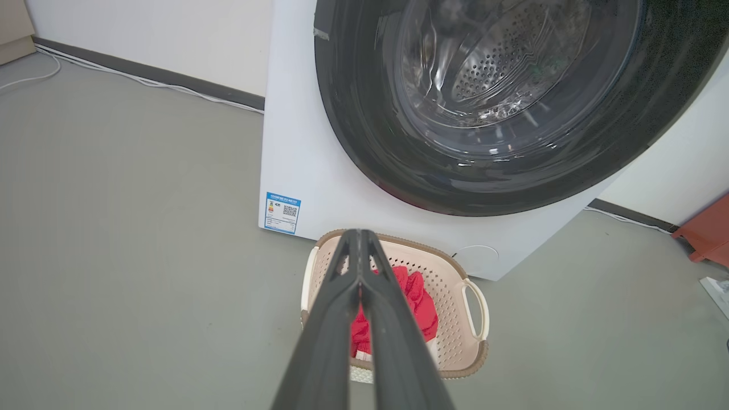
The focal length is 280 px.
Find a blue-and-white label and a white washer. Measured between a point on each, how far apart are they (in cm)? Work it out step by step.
Blue-and-white label: at (282, 205), depth: about 55.2 cm
White washer: at (320, 198), depth: about 53.4 cm
Offset across the image: about 8.0 cm
Depth offset = 55.2 - 53.4 = 1.8 cm
Total distance = sqrt(offset across the image^2 + depth offset^2) = sqrt(8.0^2 + 1.8^2) = 8.2 cm
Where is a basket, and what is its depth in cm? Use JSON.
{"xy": [462, 346], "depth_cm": 45.6}
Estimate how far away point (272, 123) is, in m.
0.435
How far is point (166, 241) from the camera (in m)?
0.560
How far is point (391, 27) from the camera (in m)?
0.337
